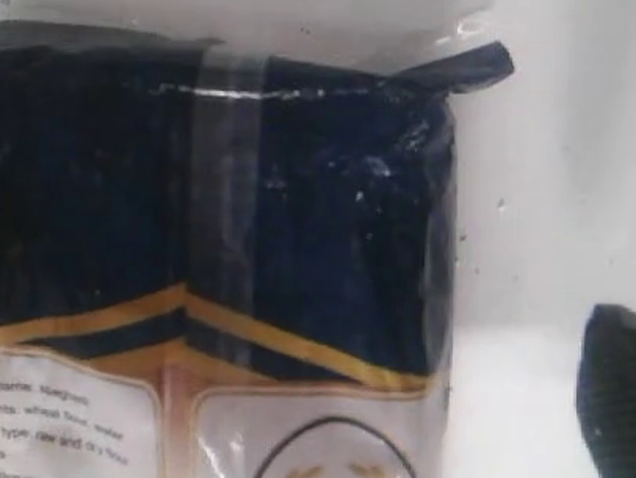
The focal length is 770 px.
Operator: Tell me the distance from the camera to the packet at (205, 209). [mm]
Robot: about 110 mm
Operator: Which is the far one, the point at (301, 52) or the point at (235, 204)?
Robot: the point at (301, 52)
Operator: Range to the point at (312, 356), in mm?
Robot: about 115 mm
